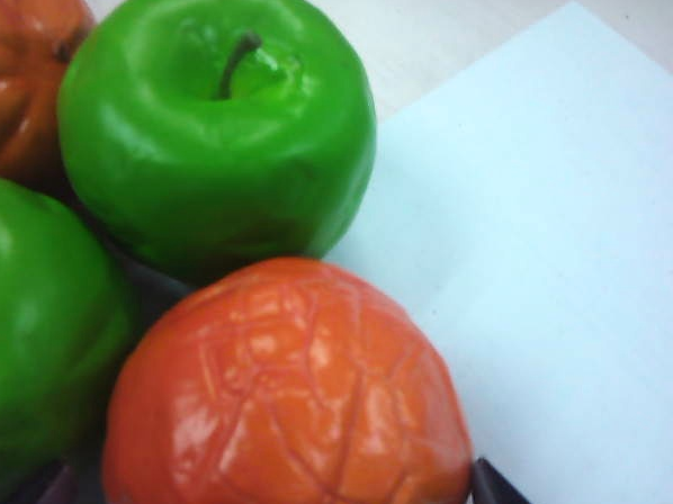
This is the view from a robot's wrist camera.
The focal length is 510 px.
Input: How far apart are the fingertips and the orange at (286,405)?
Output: I estimate 2.1 cm.
